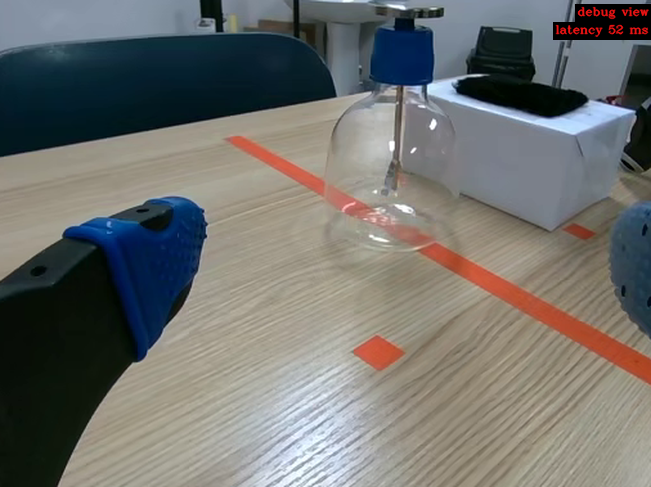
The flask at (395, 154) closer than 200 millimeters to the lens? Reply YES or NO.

NO

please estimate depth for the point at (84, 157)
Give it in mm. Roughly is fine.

472

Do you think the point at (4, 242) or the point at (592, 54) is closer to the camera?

point at (4, 242)

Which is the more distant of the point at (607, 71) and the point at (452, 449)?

point at (607, 71)

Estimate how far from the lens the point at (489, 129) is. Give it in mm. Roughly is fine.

385

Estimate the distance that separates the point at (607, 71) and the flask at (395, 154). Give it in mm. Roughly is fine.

2881

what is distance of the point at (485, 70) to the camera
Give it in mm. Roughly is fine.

2470

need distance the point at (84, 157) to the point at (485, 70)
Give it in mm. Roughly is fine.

2383

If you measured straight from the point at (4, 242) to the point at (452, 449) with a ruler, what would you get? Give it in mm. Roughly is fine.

307

